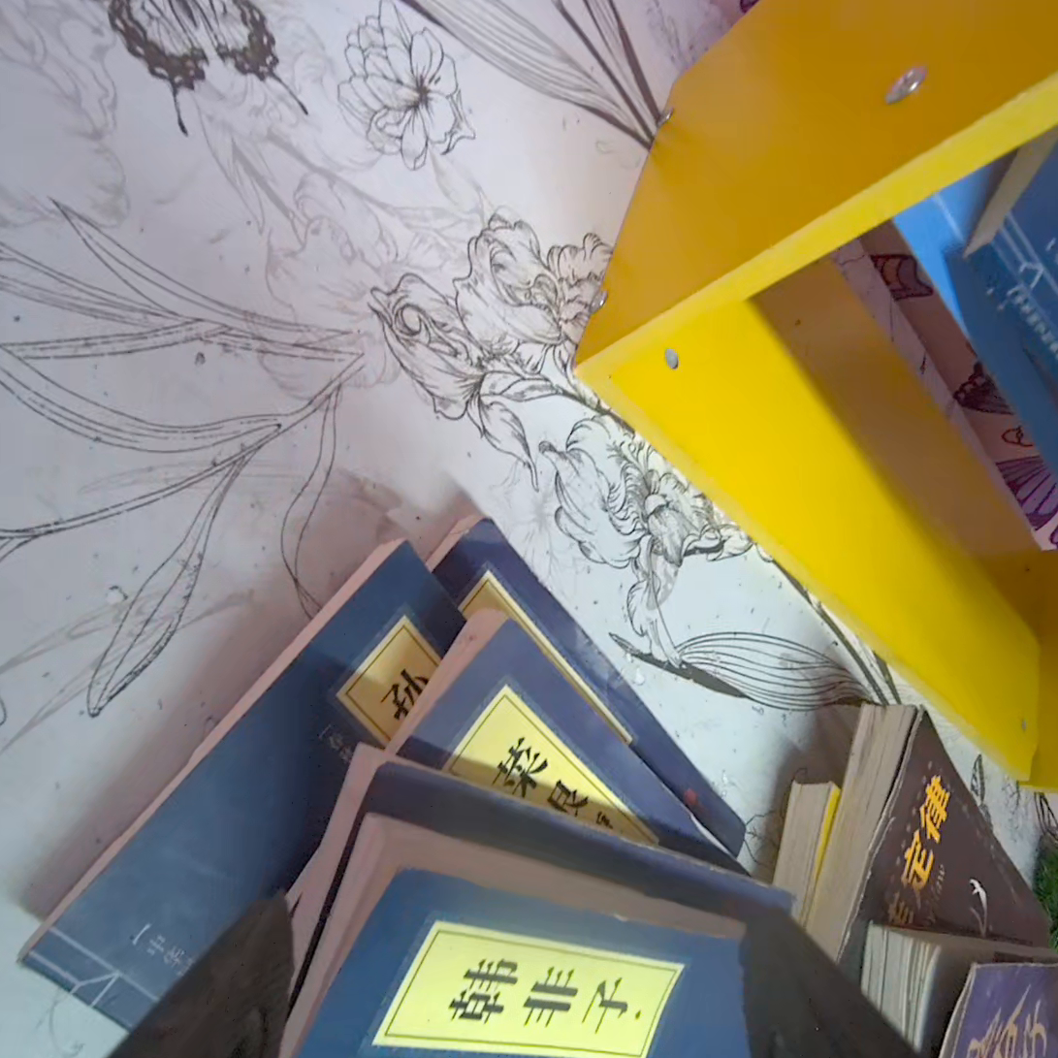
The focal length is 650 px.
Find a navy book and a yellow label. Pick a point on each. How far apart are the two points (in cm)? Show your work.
Navy book: at (508, 729), depth: about 19.8 cm
Yellow label: at (496, 991), depth: about 16.0 cm
Difference in the image plane: about 5.2 cm
Depth difference = 19.8 - 16.0 = 3.8 cm
Total distance = sqrt(difference in the image plane^2 + depth difference^2) = sqrt(5.2^2 + 3.8^2) = 6.4 cm
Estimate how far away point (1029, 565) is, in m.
0.559
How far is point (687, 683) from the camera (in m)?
0.309
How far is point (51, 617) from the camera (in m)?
0.171
